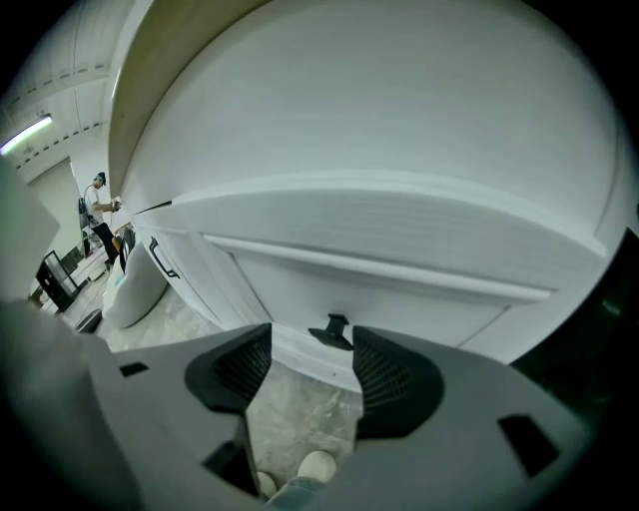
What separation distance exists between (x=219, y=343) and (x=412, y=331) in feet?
0.40

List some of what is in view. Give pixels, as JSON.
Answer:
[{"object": "drawer", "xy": [397, 286]}, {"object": "black handle", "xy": [333, 330]}]

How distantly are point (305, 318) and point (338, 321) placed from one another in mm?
43

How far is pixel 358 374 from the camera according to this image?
80 millimetres

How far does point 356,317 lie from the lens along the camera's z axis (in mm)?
104

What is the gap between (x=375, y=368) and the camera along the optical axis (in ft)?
0.21

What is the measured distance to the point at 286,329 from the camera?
0.18m

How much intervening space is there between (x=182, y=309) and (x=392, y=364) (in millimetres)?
1261

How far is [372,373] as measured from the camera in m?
0.07

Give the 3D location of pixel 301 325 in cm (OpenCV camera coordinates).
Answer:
(-1.5, 7.6, 15.3)

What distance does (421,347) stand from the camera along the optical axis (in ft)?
0.18

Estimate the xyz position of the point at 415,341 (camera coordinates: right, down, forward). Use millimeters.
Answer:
(50, 43, 60)

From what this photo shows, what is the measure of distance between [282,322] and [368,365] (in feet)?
0.40

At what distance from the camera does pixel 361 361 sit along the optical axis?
0.260 ft

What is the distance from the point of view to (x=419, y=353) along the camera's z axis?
0.05 metres
